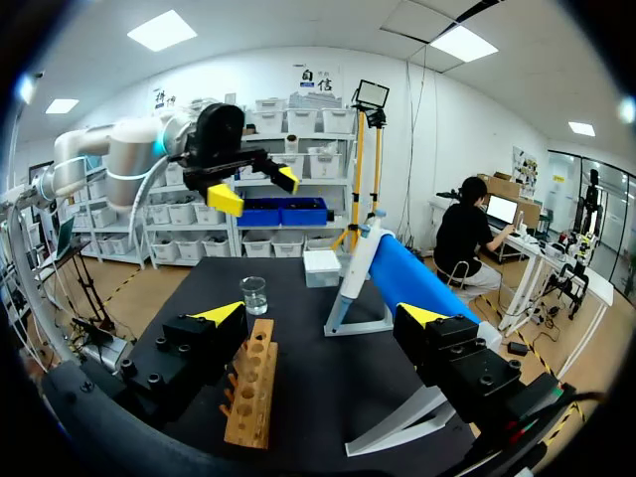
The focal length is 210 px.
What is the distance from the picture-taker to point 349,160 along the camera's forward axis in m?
2.147

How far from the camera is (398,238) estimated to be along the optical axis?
8.841 ft

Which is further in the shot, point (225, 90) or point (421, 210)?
point (421, 210)

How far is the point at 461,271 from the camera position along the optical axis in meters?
1.243

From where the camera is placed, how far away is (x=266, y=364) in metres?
0.283

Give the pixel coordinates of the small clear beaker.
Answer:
[254, 293]

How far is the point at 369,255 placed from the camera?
0.301 m

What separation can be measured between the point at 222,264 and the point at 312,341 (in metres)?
0.490

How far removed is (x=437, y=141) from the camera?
2316mm

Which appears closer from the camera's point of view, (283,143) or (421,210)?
(283,143)

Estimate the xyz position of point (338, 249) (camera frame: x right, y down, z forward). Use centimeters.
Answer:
(18.1, 19.8, 230.5)

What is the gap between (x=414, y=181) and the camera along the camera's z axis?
8.082ft

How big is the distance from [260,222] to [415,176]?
6.436ft

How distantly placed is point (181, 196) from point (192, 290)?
218.1cm

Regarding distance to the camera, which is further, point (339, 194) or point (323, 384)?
point (339, 194)

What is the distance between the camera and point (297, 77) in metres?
1.920

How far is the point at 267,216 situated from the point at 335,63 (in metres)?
1.967

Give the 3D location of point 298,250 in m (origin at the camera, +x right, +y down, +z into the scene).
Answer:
(-0.233, 0.190, 2.086)
